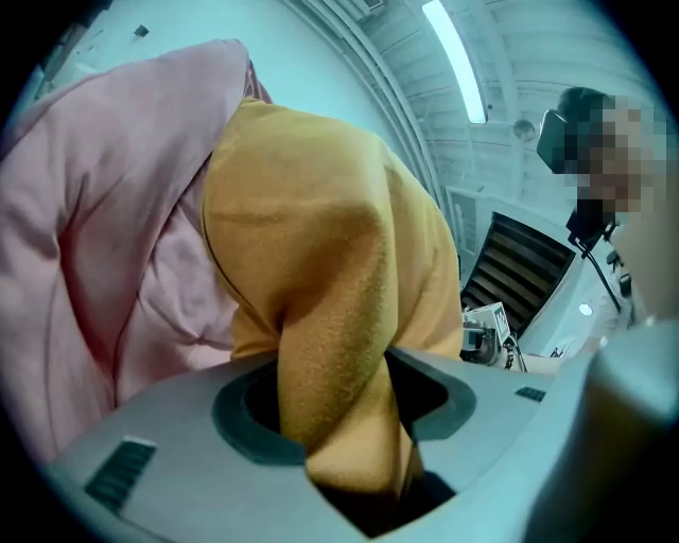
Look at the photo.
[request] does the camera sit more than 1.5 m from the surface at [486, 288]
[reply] yes
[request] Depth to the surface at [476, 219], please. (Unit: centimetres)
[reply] 204.2
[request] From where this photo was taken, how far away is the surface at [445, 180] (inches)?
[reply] 89.2
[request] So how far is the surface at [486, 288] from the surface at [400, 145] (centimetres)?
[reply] 272.4
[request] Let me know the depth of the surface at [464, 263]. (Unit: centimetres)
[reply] 331.1
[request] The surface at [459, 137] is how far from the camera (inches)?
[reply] 56.3
